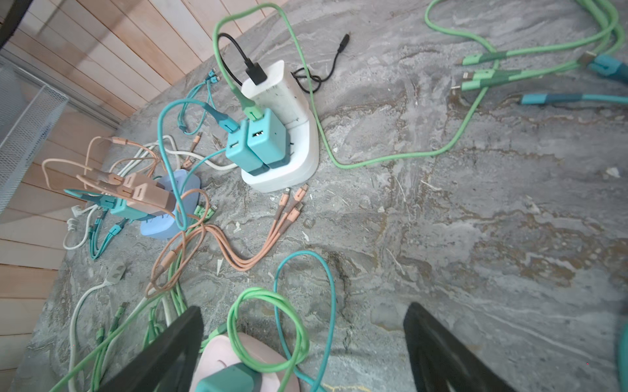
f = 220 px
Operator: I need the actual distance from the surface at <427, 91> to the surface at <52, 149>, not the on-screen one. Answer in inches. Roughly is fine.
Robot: 37 in
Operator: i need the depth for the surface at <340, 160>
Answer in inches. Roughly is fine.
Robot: 10 in
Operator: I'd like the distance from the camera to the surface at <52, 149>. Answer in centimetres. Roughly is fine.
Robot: 63 cm
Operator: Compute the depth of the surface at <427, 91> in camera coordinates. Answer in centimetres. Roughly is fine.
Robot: 22 cm
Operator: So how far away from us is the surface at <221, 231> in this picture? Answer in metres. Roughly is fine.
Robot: 0.30 m
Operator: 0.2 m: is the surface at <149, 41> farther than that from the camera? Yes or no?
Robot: yes
